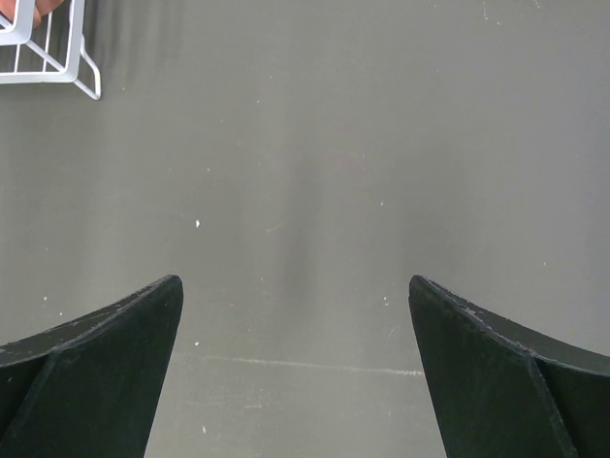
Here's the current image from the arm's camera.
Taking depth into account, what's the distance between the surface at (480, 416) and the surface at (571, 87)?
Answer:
37.3 cm
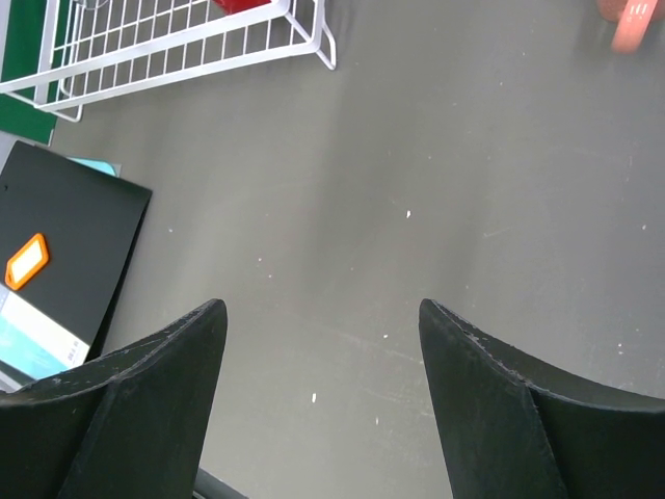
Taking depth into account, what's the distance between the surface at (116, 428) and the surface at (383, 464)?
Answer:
31.4 cm
